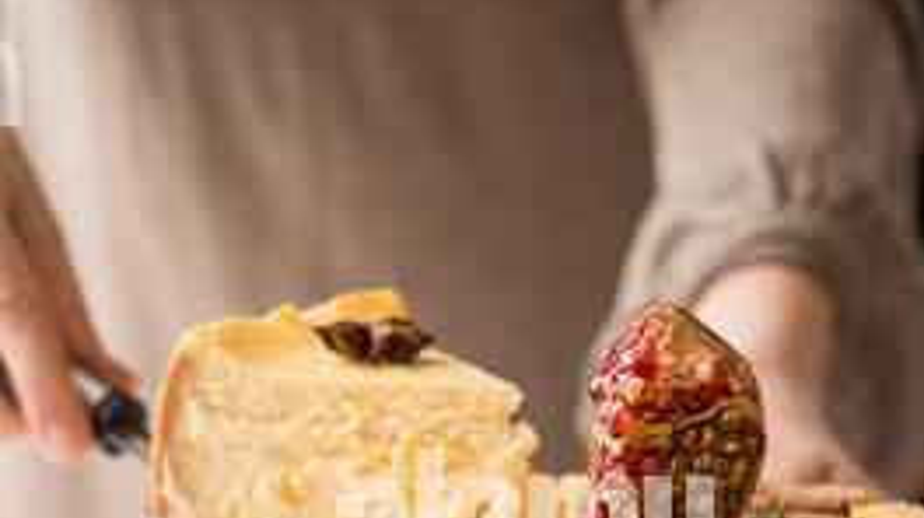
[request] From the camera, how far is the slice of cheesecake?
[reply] 1.10 m
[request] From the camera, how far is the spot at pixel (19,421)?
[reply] 1.26 m
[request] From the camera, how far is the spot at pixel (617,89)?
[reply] 1.63 m
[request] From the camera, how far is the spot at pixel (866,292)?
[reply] 1.45 m
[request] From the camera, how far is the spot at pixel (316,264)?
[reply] 1.62 m
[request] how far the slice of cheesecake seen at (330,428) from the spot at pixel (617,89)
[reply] 0.57 m
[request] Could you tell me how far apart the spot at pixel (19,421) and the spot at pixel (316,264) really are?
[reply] 0.38 m
